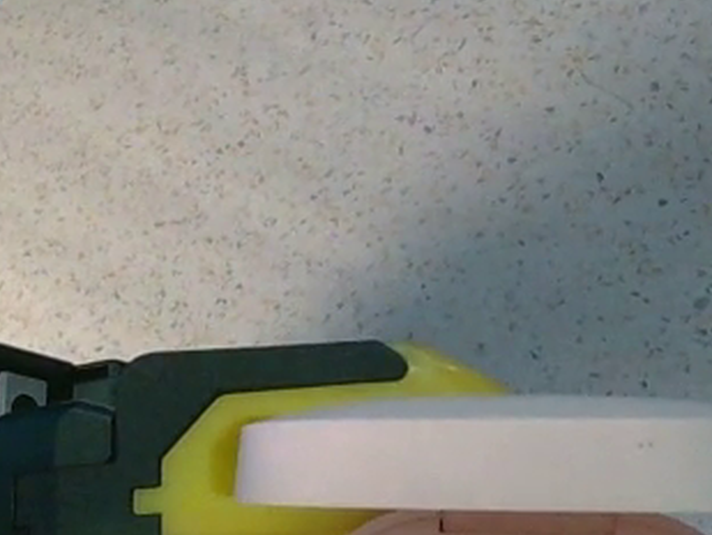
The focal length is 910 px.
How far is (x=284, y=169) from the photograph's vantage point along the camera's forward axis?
1.313ft

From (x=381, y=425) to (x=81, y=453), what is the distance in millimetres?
61

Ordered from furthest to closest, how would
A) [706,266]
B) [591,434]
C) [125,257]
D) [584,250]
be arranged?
1. [125,257]
2. [584,250]
3. [706,266]
4. [591,434]

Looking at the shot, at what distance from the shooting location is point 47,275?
1.497 feet

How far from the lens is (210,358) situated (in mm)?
123

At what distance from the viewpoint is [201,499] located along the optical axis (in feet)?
0.38

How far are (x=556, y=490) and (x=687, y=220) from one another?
25.0 cm

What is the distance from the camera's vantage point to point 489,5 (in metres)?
0.37

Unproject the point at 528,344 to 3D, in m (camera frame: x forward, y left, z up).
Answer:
(0.315, -0.061, -0.027)

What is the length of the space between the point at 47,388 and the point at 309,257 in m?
0.24

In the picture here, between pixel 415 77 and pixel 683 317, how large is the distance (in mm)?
154

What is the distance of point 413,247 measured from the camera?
0.35 m

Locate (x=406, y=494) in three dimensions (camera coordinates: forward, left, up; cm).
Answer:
(7.6, -0.4, -1.9)

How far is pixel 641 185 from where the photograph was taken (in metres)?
0.31

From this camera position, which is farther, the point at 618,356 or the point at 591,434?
the point at 618,356

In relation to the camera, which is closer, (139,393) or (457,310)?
(139,393)

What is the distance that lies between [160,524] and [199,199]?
12.34 inches

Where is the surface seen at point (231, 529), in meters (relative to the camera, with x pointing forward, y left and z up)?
(0.115, 0.016, -0.034)

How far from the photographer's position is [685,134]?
1.023 ft

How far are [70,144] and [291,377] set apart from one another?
394mm

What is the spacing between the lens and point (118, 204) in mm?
447

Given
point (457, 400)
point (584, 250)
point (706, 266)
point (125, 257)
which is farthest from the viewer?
point (125, 257)

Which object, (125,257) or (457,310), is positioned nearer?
(457,310)
